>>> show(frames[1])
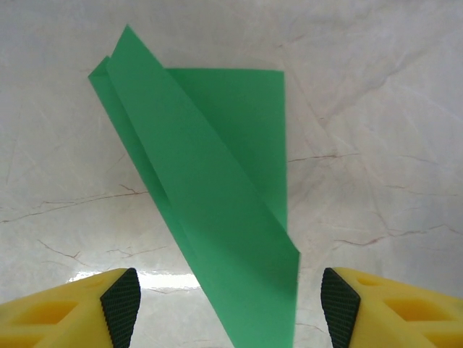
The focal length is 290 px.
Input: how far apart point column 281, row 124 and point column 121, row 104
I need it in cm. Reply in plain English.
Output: Best guess: 7.1 cm.
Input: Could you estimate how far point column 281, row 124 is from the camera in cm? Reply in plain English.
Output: Close to 13.3 cm.
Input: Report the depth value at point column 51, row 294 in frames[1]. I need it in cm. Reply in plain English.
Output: Roughly 7.1 cm from the viewpoint.
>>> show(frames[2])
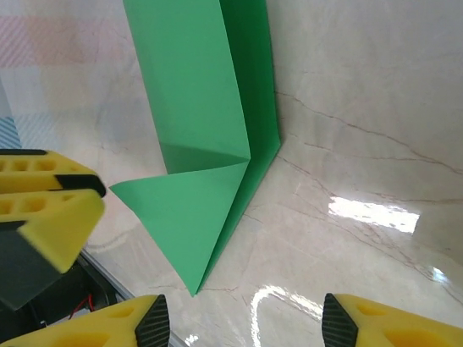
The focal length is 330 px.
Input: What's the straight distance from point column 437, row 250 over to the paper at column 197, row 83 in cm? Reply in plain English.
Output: I get 11.1 cm.
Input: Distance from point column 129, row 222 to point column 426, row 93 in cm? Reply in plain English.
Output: roughly 24.7 cm
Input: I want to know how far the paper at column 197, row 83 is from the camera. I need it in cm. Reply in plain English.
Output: About 14.8 cm from the camera.
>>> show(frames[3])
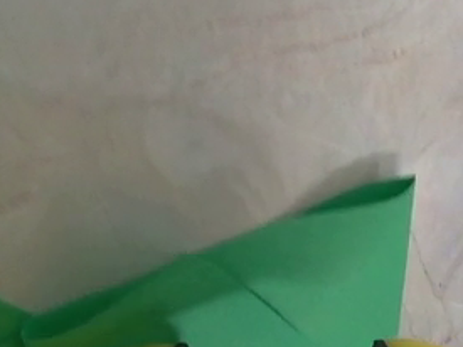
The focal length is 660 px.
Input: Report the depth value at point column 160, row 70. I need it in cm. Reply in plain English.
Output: Somewhere near 7.7 cm.
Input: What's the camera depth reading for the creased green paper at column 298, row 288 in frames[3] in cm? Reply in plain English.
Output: The creased green paper at column 298, row 288 in frames[3] sits about 10.6 cm away.
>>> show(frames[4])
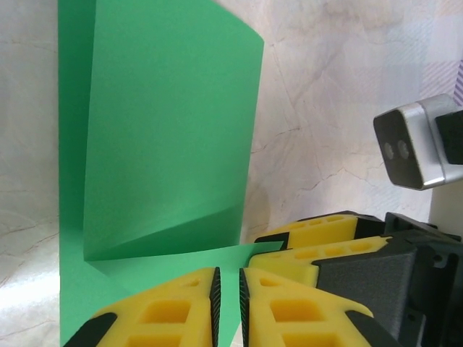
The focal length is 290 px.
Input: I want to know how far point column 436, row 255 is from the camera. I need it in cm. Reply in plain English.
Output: I'd estimate 11.2 cm.
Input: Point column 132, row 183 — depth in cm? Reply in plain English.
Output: Looks like 11.5 cm.
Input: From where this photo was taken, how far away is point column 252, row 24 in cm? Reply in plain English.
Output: That's 14.8 cm.
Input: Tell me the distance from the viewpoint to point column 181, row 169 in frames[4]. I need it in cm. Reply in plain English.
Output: It's 13.1 cm away.
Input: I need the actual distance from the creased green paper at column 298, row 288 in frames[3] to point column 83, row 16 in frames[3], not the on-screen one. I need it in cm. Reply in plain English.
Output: It comes to 5.7 cm.
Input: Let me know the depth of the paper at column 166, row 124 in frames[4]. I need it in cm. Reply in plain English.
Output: Somewhere near 12.1 cm.
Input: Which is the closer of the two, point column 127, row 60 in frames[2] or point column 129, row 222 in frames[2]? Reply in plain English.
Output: point column 127, row 60 in frames[2]
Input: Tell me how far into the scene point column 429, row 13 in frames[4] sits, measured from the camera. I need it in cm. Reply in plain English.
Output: About 33.5 cm.
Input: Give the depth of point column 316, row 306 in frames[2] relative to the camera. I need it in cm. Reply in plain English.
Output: Approximately 13.5 cm.
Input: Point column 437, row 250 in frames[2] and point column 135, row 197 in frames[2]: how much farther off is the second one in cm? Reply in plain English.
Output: Roughly 8.0 cm farther from the camera.
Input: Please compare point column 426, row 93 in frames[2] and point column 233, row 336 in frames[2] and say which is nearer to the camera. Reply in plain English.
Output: Closer: point column 426, row 93 in frames[2]
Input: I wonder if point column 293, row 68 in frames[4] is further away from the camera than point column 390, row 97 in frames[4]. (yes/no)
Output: no
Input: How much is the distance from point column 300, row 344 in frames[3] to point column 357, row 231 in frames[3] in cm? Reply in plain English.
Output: Somewhere around 2.1 cm.
